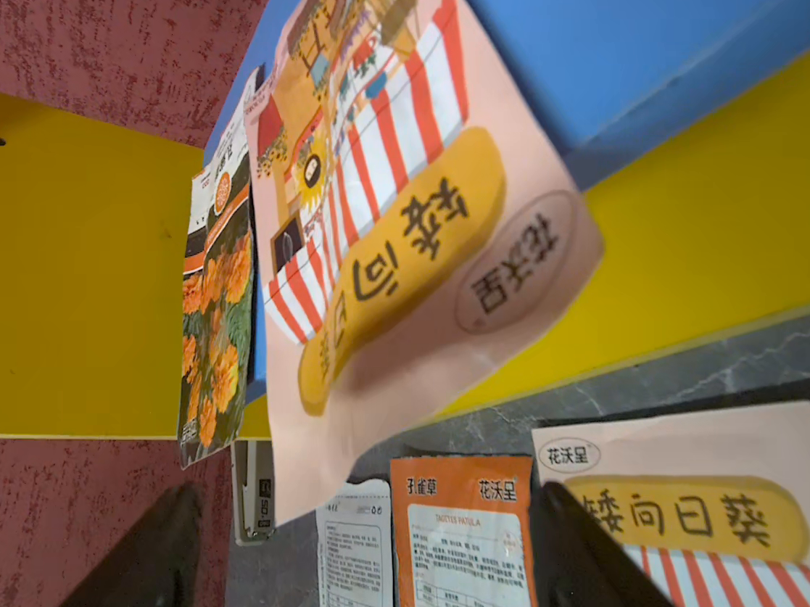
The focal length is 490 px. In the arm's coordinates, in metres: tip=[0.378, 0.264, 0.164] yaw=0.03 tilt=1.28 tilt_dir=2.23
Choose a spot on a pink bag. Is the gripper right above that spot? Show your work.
Pink bag: at (391, 203)
Going straight down, the gripper lands at: (765, 500)
Gap right in the image ≈ 0.013 m (measured in the arm's xy plane; from this camera angle, the point appears left of the landing spot)
Gap up in the image ≈ 0.059 m
Image right, in the arm's axes = (cos(yaw), sin(yaw)) = (cos(0.03), sin(0.03)) = (1.000, 0.030)
Image up, in the arm's axes = (-sin(yaw), cos(yaw)) = (-0.030, 1.000)
Move = gap right × image right + gap up × image up = 0.013 × (1.000, 0.030) + 0.059 × (-0.030, 1.000) = (0.011, 0.059) m
Goal = tip + move = (0.378, 0.264) + (0.011, 0.059) = (0.389, 0.323) m
Distance to move = √(0.011² + 0.059²) = 0.060 m
Lined up (within 0.02 m)? 0.060 ≥ 0.02, so no
